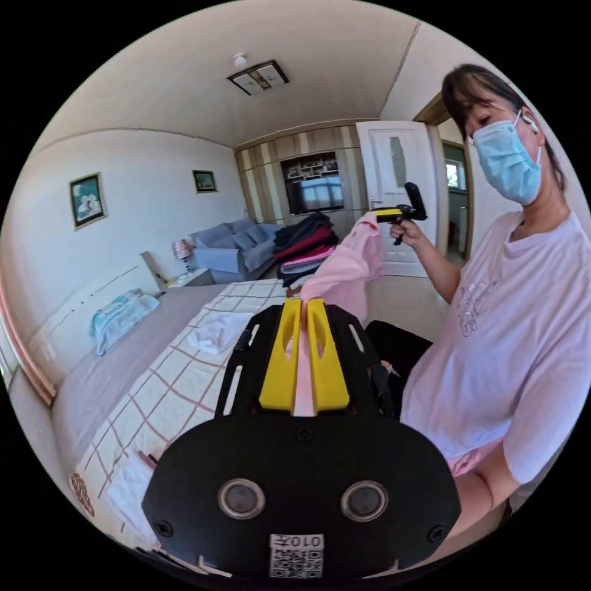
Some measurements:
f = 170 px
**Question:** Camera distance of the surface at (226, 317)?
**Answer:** ~1104 mm

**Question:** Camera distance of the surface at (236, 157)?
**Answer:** ~3945 mm

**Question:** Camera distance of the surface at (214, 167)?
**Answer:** ~3222 mm

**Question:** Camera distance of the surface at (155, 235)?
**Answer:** ~2140 mm

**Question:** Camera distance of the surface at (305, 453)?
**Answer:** ~41 mm

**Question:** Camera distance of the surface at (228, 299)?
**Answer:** ~1409 mm

